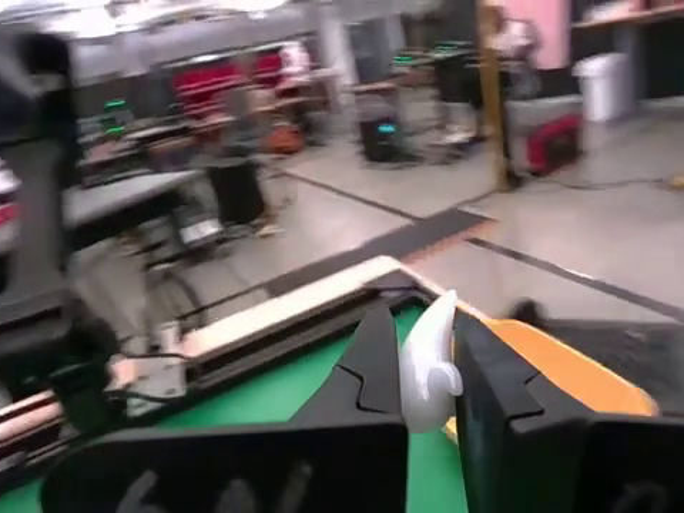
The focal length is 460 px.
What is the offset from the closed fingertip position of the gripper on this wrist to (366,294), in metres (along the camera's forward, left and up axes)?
(0.490, -0.013, -0.030)

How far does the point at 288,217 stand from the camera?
3867mm

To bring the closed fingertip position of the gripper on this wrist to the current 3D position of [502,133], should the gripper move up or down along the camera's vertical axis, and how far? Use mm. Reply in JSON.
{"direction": "up", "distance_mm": 861}

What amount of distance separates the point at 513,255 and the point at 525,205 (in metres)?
0.689

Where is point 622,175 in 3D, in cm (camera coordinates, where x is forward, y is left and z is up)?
(295.4, -189.2, 54.5)

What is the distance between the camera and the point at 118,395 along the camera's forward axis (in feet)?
1.597

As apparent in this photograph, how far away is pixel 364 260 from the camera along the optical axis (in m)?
2.724

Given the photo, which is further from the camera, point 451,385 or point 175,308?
point 175,308

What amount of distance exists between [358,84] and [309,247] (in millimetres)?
1975

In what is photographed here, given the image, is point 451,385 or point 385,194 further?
point 385,194

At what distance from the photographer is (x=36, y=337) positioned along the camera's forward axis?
1.438 feet

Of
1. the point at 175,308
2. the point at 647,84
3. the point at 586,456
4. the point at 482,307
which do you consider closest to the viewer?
the point at 586,456

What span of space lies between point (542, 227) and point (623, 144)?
1689mm

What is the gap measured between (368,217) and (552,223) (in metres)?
1.302

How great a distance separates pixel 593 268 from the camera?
2.051m

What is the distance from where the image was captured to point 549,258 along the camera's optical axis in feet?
7.310

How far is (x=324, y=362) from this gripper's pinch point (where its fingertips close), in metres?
0.412

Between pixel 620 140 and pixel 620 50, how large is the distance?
2.303ft

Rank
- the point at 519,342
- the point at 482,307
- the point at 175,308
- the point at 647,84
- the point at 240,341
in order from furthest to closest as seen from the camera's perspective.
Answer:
the point at 647,84
the point at 482,307
the point at 175,308
the point at 240,341
the point at 519,342

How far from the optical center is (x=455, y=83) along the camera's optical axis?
361.5cm

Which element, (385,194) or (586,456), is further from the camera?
(385,194)

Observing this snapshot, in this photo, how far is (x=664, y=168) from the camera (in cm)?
290.0

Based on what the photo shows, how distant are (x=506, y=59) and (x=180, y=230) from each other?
8.798 ft

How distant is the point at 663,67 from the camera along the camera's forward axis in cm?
331.7

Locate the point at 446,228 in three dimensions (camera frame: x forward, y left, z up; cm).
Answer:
(285.3, -65.9, 17.4)

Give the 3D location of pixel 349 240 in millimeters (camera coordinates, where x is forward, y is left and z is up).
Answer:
(3067, -59, 108)

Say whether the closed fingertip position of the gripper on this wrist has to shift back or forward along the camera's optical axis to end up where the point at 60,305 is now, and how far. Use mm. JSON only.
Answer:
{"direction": "forward", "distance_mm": 343}
